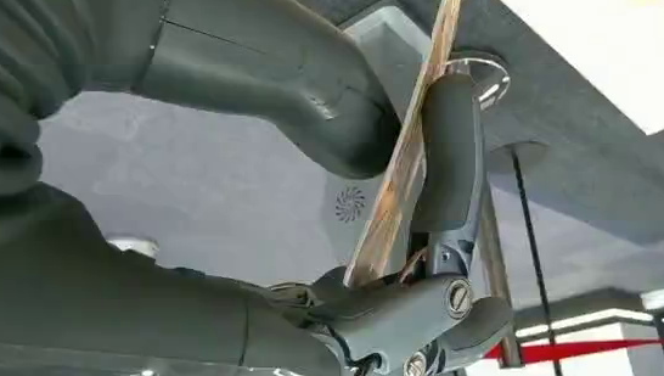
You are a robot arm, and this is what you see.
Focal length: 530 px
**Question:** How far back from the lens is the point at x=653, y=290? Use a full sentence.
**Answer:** Along the camera's viewing axis, the point at x=653, y=290 is 4.85 m out.

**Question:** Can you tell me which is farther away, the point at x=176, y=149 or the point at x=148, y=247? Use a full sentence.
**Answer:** When the point at x=176, y=149 and the point at x=148, y=247 are compared by camera distance, the farther is the point at x=148, y=247.

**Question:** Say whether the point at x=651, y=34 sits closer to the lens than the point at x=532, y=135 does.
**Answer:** yes

